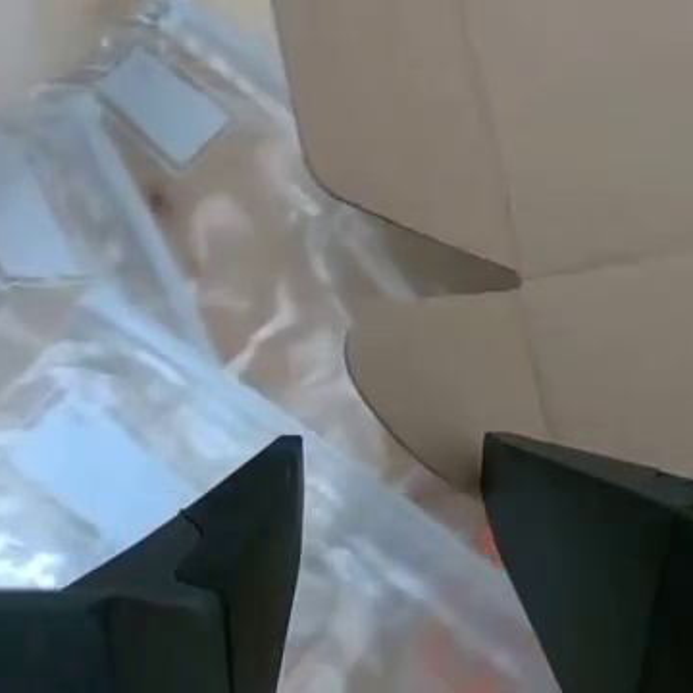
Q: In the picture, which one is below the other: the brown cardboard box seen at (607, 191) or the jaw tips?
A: The jaw tips appear below the brown cardboard box seen at (607, 191) in the picture.
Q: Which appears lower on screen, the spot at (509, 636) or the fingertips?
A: In the picture, the spot at (509, 636) appears lower than the fingertips.
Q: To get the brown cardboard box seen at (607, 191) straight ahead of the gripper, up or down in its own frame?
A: Go up.
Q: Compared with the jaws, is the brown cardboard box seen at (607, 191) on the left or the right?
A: Right, judging by the image.
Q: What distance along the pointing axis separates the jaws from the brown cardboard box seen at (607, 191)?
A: That'd be 1.8 in.
